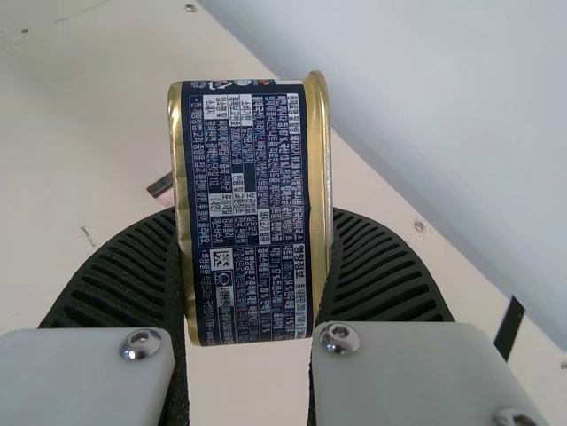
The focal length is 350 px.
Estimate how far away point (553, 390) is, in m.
0.425
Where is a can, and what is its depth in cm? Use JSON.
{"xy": [251, 145], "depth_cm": 9.8}
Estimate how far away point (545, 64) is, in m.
0.322
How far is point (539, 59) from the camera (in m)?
0.322
